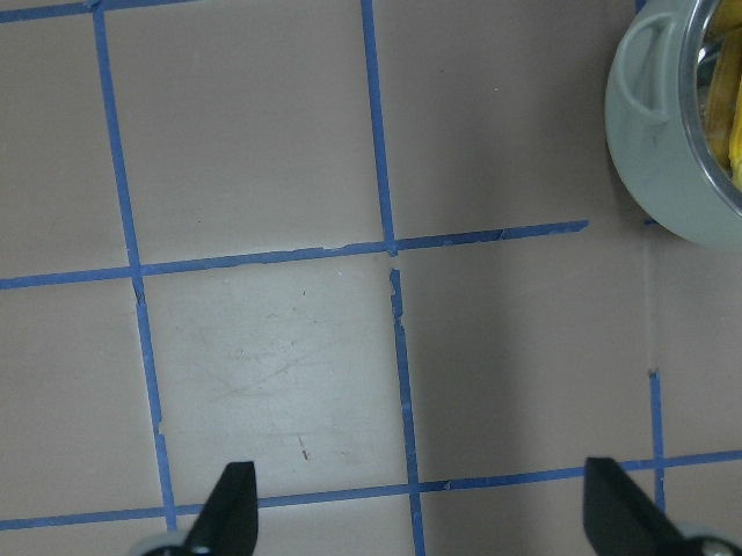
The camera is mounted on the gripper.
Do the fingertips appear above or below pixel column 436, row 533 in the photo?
Above
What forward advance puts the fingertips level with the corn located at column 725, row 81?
0.304 meters
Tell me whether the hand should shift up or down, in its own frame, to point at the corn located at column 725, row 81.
Up
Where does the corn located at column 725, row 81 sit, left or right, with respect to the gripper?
Right
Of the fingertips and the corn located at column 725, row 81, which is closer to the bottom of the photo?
The fingertips
